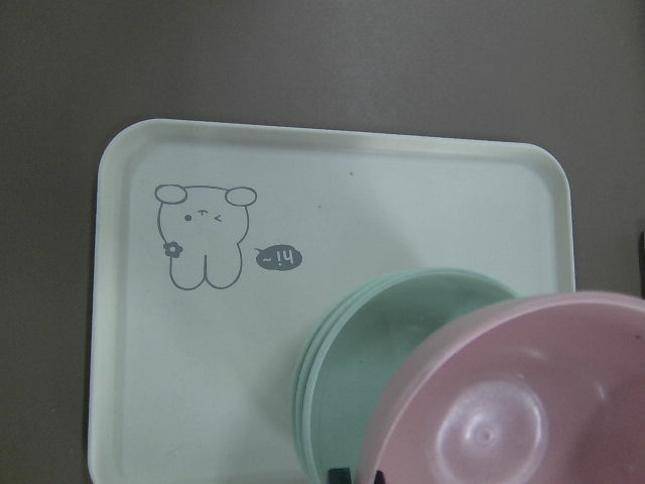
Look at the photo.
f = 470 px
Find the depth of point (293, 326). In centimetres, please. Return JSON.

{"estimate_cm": 28.8}

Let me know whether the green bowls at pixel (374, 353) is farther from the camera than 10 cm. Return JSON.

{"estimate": true}

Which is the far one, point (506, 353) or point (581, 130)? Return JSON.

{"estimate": "point (581, 130)"}

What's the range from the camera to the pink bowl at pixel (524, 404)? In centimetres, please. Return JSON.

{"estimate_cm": 20.8}

